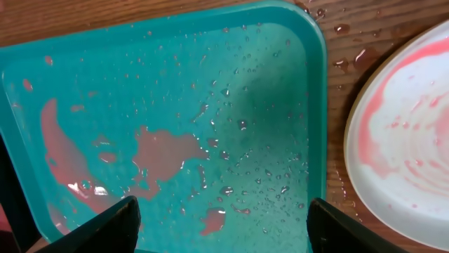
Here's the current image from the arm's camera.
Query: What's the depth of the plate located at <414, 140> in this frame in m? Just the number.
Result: 0.182
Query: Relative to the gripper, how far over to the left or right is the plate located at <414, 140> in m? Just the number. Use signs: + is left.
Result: -0.155
